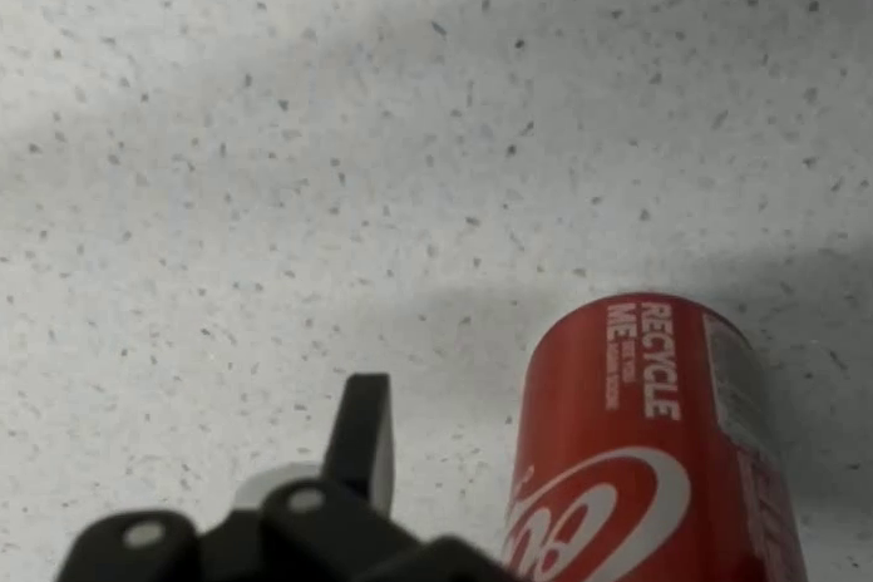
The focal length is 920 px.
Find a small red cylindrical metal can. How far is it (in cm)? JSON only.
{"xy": [649, 512], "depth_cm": 15.9}
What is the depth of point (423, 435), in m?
0.250
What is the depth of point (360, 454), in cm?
13.1
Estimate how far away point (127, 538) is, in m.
0.106
